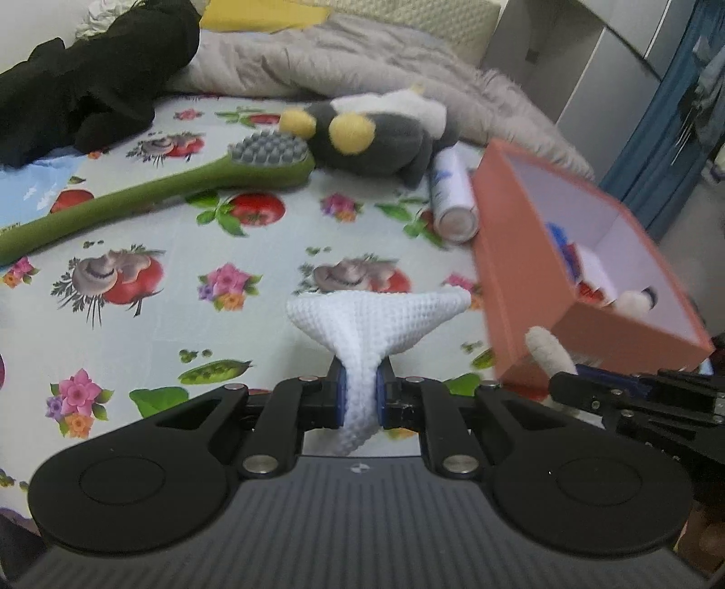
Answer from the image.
### How far away does pixel (558, 337) sit from the point where this was shot?
9.5 in.

### How far away does the bed at pixel (190, 271) sit from the point where this was shot?
11.4 in.

### How far away does pixel (624, 416) sit from the point where this was shot?
4.2 in.

### How far away does pixel (502, 75) sit from the point where this was shot?
44.9 in.

